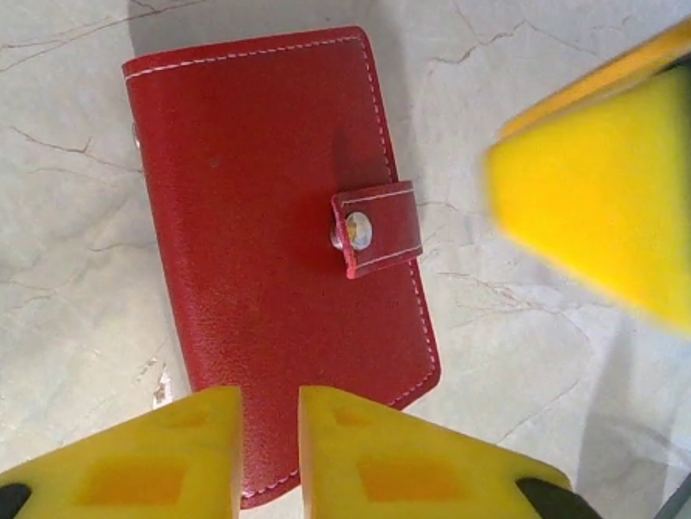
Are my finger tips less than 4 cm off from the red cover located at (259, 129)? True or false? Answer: False.
